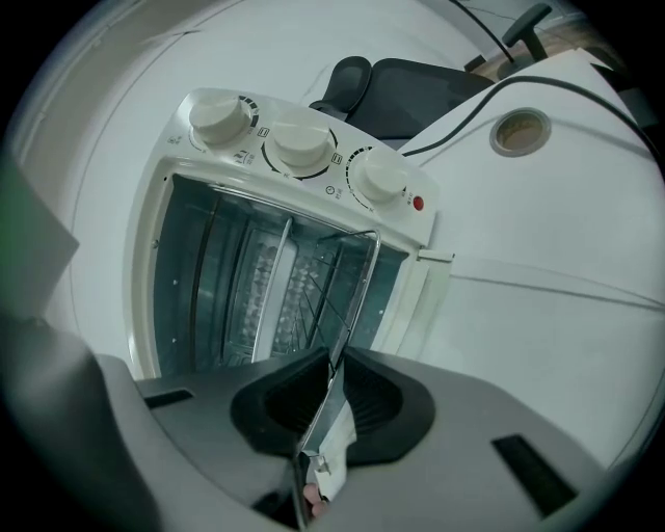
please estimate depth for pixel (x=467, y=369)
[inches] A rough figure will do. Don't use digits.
Three inches.
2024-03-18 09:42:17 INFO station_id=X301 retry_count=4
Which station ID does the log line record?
X301
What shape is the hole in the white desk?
The hole in the desk is round, with a ring-shaped rim.
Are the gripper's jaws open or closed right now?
Nearly closed, around a thin metal piece
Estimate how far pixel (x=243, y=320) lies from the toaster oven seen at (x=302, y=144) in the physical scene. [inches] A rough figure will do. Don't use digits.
Fifteen inches.
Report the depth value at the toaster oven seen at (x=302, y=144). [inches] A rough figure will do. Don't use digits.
Three inches.
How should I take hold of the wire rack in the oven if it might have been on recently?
Let it cool or wear heatproof gloves, then grip it firmly and slide it out level.
